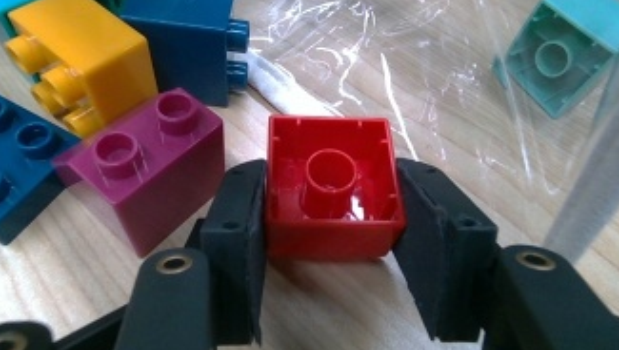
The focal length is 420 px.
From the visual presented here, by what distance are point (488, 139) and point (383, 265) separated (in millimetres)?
64

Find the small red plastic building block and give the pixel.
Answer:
[328, 189]

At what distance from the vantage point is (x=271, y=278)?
0.355 ft

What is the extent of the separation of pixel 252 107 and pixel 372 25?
6.8 cm

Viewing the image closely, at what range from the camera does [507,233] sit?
0.414ft

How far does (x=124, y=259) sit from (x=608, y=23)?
168mm

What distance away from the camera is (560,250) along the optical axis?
86mm

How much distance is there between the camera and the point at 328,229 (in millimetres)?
83

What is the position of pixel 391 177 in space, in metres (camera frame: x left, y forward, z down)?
(-0.018, 0.090, 0.001)

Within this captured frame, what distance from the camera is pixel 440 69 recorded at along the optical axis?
0.531 feet

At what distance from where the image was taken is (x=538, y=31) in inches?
5.79

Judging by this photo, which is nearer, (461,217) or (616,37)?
(461,217)

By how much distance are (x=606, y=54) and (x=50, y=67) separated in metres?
0.17

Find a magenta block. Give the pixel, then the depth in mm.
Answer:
(147,168), 91 mm

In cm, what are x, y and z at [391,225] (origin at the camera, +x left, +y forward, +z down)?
(-1.6, 8.4, 1.0)

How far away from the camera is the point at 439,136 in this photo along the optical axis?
0.470 feet

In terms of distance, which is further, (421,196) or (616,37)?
(616,37)

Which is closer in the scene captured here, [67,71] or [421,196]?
[421,196]

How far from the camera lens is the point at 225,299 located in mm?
70
